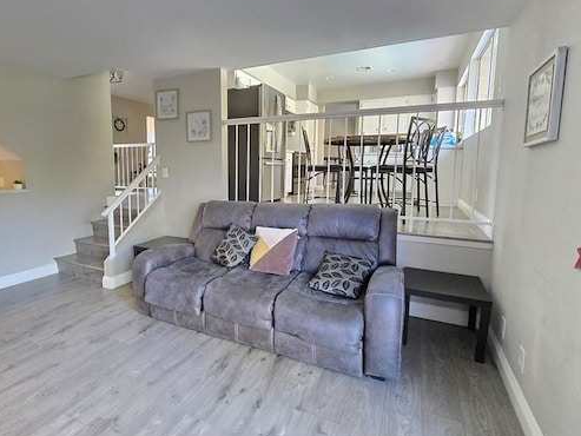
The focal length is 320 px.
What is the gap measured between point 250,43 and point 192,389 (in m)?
2.78

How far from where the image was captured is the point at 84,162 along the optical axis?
4088mm

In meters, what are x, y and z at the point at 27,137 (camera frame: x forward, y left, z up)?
(3.42, 3.10, 0.95)

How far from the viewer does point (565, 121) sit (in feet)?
5.10

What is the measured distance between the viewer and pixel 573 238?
1.43m

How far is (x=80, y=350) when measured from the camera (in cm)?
223

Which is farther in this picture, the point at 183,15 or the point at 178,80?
the point at 178,80

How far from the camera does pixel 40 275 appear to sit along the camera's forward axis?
3.63 m

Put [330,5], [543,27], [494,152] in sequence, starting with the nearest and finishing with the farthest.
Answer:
[543,27]
[330,5]
[494,152]

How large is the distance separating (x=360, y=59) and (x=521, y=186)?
4380 millimetres

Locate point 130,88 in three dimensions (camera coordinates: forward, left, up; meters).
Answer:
(6.28, 3.39, 2.70)

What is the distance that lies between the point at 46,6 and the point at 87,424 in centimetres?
267

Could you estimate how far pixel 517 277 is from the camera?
2.05 meters

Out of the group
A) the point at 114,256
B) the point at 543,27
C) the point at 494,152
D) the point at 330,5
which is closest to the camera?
the point at 543,27

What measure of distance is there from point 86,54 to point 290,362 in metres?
3.39

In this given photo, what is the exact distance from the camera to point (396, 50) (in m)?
5.16

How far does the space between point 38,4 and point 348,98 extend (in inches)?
270

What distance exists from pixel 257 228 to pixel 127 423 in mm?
1769

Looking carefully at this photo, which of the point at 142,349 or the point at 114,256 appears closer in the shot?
the point at 142,349

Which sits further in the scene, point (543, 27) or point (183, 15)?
point (183, 15)

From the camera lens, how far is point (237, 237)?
2994 millimetres

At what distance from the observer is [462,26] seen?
104 inches

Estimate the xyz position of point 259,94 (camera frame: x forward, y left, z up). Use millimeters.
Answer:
(4104, 427, 1619)
